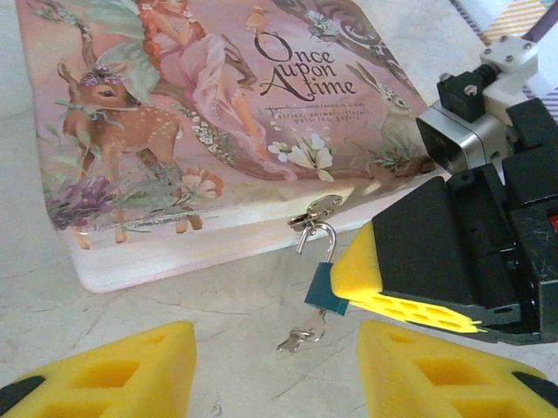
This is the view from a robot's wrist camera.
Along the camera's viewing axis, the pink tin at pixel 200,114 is 169 mm out.
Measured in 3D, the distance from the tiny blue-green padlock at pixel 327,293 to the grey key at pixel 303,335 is 59 mm.
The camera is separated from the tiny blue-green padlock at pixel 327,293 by 173 mm.
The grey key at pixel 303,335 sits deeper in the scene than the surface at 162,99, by 52 mm.
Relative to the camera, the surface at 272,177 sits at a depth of 166 mm.
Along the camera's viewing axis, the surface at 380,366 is 77 mm out.
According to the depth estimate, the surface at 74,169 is 133 mm from the camera.
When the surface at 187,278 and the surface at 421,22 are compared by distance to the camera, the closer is the surface at 187,278.
